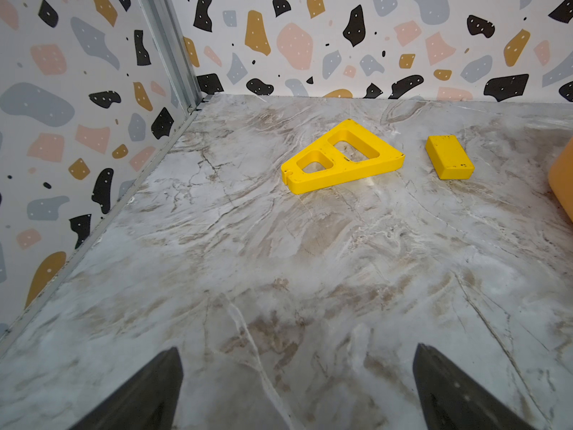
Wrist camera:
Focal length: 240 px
Vertical TCP aim correction toward the small yellow block near (453, 165) (wrist cam) = up
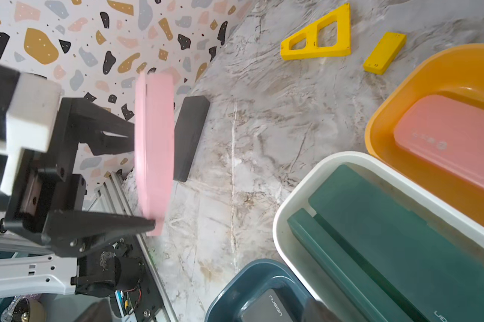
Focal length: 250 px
Vertical TCP aim correction toward the pink case near (154, 85) (wrist cam) = up
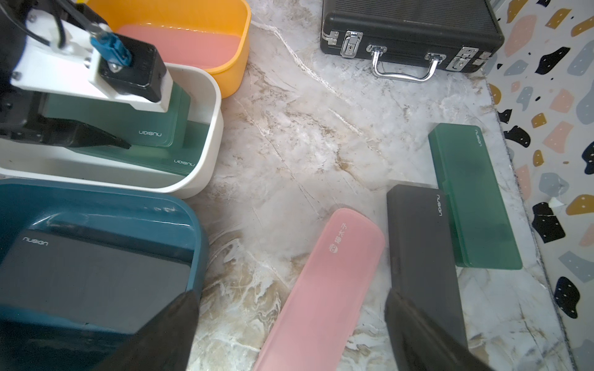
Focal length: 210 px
Vertical TCP aim correction toward the pink case near (318, 317) (wrist cam) = down
